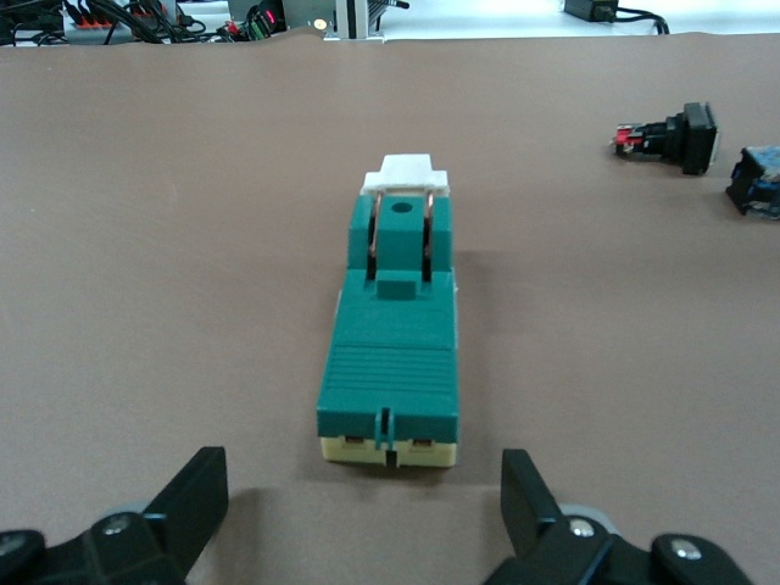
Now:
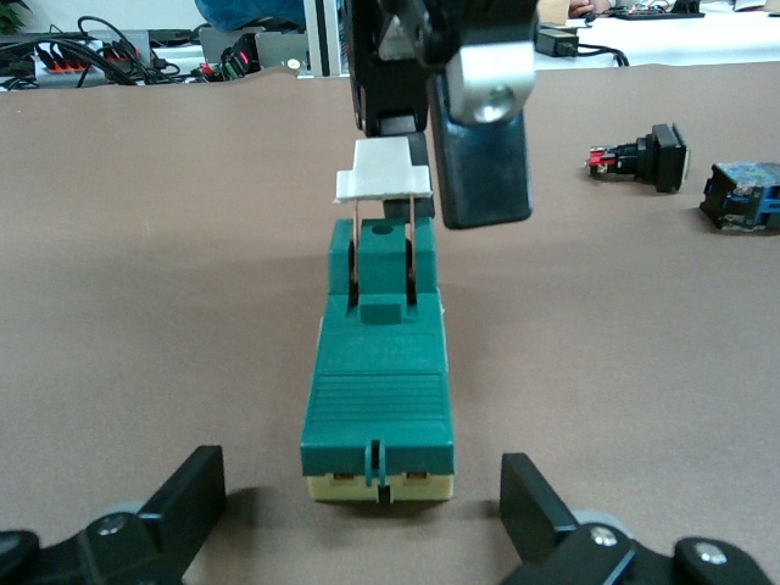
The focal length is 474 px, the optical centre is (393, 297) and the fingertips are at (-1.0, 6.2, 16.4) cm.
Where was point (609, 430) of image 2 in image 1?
[609, 412]
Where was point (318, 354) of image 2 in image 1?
[336, 325]
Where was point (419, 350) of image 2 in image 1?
[431, 326]
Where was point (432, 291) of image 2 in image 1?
[446, 270]
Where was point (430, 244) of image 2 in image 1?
[447, 224]
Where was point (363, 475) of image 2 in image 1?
[373, 439]
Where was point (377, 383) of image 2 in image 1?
[389, 355]
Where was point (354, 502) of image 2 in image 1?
[363, 464]
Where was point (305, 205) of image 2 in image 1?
[329, 174]
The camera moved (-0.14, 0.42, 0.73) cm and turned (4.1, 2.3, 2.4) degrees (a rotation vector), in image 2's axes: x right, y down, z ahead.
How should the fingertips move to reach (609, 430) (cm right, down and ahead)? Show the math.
Same point in image 1: (609, 412)
Lens distortion: small
Without the rotation = (609, 412) rotated by (-4.1, -2.3, -2.4) degrees = (596, 437)
Disparity in x = 596 - 609 = -13 px
Pixels from centre = 596 - 393 = 203 px
Depth = (focal length · move right - pixels from centre · move ahead) / disparity = (474 · (-0.14) - 203 · 0.73) / (-13) = (-66.36 - 148.19) / (-13) = -214.55 / (-13) = 16.5 cm
Right of the camera = (x - centre x) · depth / focal length = (609 - 393) · 16.5 / 474 = 7.5 cm
Down from the camera = (y - centre y) · depth / focal length = (430 - 297) · 16.5 / 474 = 4.6 cm
From the fingertips = (right, down, depth) - fingertips = (7.5, 4.6, 16.5) - (-1.0, 6.2, 16.4) = (8.5, -1.6, 0.1) cm
Between the fingers? no
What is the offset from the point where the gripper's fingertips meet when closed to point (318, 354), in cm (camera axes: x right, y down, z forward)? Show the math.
Same point in image 1: (336, 325)
Lens distortion: small
Without the rotation = (336, 325) rotated by (-4.1, -2.3, -2.4) degrees = (318, 362)
Disparity in y = 362 - 354 = 8 px, too small to triangulate
Estimated depth ≈ 16.0 cm
Right of the camera = (x - centre x) · depth / focal length = (318 - 393) · 16.0 / 474 = -2.5 cm
Down from the camera = (y - centre y) · depth / focal length = (354 - 297) · 16.0 / 474 = 1.9 cm
From the fingertips = (right, down, depth) - fingertips = (-2.5, 1.9, 16.0) - (-1.0, 6.2, 16.4) = (-1.5, -4.3, -0.4) cm
Between the fingers? no
